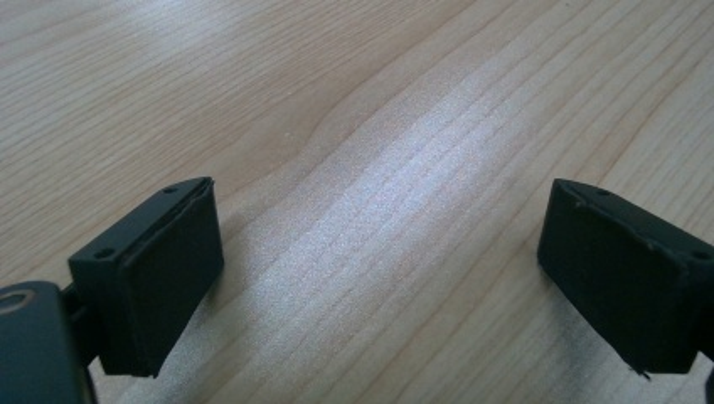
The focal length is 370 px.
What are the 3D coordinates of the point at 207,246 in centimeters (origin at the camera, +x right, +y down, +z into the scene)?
(-3.4, 1.0, 8.3)

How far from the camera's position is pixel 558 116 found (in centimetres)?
11.9

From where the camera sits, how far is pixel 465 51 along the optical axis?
0.427 ft

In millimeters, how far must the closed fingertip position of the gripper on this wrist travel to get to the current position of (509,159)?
40

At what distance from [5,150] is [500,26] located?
17.1cm

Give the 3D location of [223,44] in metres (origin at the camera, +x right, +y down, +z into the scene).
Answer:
(-0.048, -0.057, 0.130)

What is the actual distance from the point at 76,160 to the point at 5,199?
0.02 m

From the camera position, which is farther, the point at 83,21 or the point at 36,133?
the point at 83,21

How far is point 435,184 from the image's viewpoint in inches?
4.27

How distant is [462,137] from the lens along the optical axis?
115 mm

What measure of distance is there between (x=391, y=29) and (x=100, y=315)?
12.4cm

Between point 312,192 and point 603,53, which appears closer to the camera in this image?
point 312,192

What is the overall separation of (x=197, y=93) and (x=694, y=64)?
0.568ft

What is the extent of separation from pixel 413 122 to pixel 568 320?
71 mm

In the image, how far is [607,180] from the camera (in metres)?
0.11

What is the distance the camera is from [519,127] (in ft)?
0.38

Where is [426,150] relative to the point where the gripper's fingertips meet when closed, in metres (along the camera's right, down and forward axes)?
(0.012, -0.018, 0.002)

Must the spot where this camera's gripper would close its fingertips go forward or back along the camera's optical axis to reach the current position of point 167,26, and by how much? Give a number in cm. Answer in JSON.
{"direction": "forward", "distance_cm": 2.2}

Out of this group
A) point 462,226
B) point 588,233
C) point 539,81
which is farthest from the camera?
point 539,81

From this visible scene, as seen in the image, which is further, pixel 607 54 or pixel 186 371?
pixel 607 54

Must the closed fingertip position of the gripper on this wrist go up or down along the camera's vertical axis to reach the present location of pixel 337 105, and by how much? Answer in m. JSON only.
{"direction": "up", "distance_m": 0.034}

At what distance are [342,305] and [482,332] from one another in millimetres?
36

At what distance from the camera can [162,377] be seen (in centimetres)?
8.7

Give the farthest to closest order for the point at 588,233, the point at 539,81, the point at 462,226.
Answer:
the point at 539,81, the point at 462,226, the point at 588,233

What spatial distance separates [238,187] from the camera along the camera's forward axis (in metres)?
0.11

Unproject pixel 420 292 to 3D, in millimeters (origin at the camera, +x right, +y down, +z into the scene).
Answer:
(16, 23, 96)

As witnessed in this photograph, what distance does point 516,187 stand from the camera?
0.11 m
